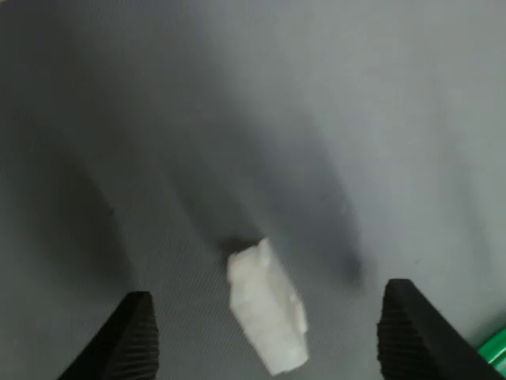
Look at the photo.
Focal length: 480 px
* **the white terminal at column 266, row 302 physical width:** 30 mm
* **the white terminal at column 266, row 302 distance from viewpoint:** 115 mm
